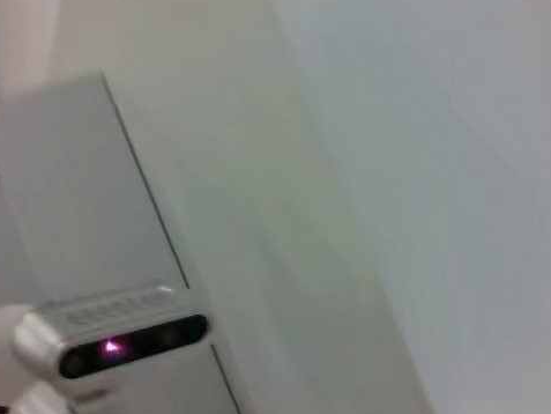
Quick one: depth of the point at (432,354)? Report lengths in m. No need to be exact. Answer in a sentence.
The depth is 0.73 m.
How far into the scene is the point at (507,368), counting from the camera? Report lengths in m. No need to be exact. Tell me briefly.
Estimated at 0.64 m.
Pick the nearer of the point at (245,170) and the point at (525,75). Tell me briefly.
Closer: the point at (525,75)
